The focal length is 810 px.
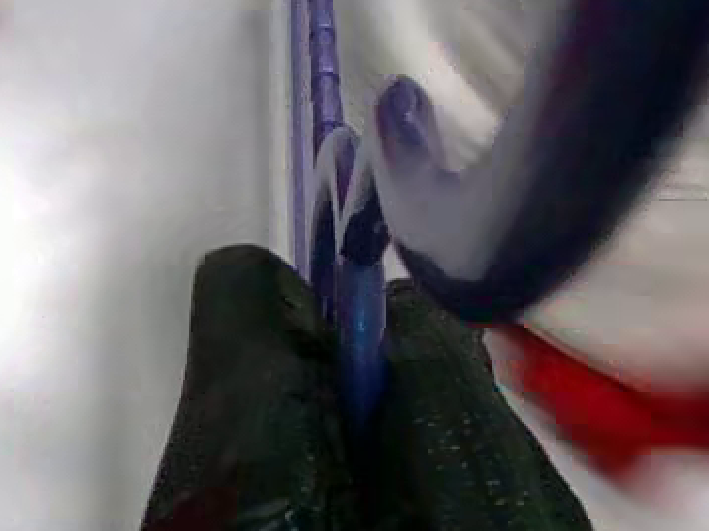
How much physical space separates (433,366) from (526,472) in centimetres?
1.1

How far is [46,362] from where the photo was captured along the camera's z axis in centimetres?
22.7

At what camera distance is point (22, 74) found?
27.1 cm

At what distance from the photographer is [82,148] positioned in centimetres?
26.3

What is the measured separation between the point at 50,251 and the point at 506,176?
0.686ft

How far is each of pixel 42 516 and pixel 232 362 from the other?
0.169 metres

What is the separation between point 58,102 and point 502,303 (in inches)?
9.52

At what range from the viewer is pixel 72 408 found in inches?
8.77

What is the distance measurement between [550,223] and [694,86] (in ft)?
0.044

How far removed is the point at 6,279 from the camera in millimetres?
236

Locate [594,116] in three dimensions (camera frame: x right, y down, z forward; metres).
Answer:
(0.016, -0.010, 0.057)

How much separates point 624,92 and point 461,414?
27 millimetres

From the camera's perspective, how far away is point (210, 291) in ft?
0.268

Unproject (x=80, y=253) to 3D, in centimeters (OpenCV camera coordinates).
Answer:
(-8.5, -0.3, 24.5)

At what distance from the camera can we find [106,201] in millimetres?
255

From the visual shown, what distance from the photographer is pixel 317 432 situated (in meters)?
0.064

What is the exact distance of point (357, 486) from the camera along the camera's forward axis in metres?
0.066

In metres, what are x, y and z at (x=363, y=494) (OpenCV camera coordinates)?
(0.001, 0.018, 0.066)
